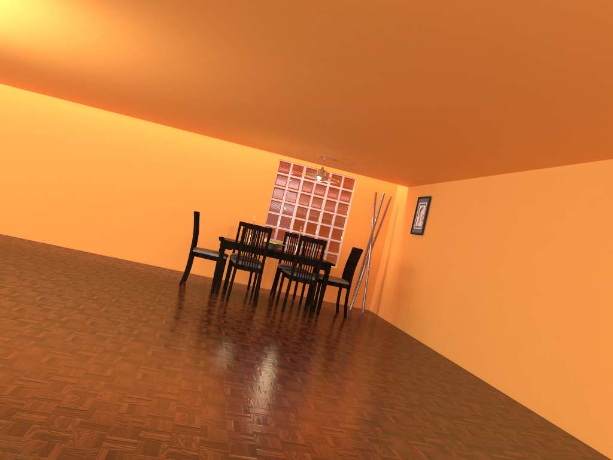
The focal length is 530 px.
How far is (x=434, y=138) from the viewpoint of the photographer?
3.88 m

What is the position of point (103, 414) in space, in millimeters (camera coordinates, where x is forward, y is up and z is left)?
(1961, -682, 748)

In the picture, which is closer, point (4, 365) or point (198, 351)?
point (4, 365)

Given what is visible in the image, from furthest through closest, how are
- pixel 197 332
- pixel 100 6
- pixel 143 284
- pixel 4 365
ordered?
pixel 143 284, pixel 197 332, pixel 100 6, pixel 4 365

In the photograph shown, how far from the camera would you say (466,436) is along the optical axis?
8.79ft

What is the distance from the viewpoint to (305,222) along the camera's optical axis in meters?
7.11

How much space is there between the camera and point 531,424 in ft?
10.5

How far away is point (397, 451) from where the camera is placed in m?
2.27

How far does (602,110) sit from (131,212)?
18.1 feet

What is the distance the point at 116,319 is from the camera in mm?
3467

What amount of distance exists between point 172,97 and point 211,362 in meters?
2.58

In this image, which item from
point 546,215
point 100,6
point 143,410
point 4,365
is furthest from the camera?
point 546,215

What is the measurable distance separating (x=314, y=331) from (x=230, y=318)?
783 millimetres

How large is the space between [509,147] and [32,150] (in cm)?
554

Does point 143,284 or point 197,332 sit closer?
point 197,332

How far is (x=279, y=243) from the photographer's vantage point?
19.4 feet

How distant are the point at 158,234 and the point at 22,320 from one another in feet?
12.6

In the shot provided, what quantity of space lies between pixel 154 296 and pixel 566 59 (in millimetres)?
3650

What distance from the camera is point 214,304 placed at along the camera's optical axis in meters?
4.90

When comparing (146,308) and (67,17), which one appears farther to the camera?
(146,308)

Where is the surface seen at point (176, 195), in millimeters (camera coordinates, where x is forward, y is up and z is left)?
(6798, 441, 1660)

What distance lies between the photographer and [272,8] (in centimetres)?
224

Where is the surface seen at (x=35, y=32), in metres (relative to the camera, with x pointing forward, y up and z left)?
(3.49, 1.30, 1.78)
